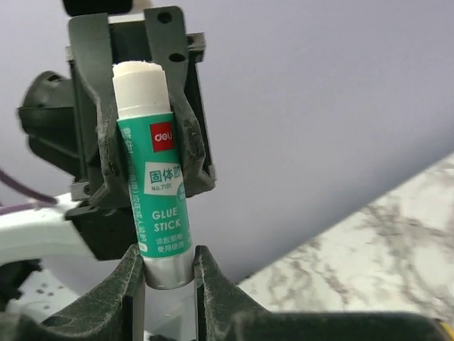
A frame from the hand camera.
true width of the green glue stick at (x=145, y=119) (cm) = 1.7
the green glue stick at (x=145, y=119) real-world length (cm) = 7.4
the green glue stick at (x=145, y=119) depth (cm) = 10.8
